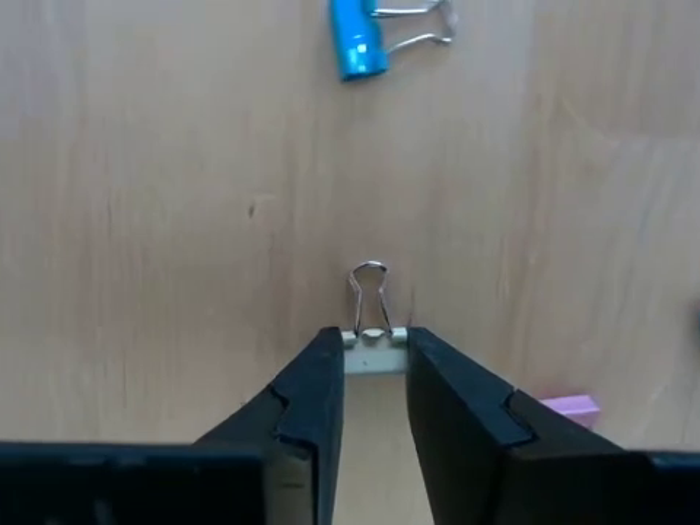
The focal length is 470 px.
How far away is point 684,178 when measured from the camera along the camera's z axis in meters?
0.091

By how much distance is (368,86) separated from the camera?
88 mm

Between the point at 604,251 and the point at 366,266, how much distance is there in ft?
0.153

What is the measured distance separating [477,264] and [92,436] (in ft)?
0.308

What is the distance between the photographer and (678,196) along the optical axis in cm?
9.2

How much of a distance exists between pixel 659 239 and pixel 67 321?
0.122 metres

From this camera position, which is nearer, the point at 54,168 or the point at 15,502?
the point at 15,502

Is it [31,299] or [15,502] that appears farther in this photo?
[31,299]

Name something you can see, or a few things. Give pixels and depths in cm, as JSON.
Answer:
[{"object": "small pale binder clip", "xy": [374, 347], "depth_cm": 9.5}]

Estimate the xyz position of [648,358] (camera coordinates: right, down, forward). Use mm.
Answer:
(59, 19, 95)

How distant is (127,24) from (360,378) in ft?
0.274

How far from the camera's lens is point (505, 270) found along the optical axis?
0.095m

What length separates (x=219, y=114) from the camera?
0.089 m

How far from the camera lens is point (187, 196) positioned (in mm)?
91

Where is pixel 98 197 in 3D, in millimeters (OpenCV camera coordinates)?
(-51, -13, 92)

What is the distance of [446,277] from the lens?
94 mm

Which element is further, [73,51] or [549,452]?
[73,51]

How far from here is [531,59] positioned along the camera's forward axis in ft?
0.286
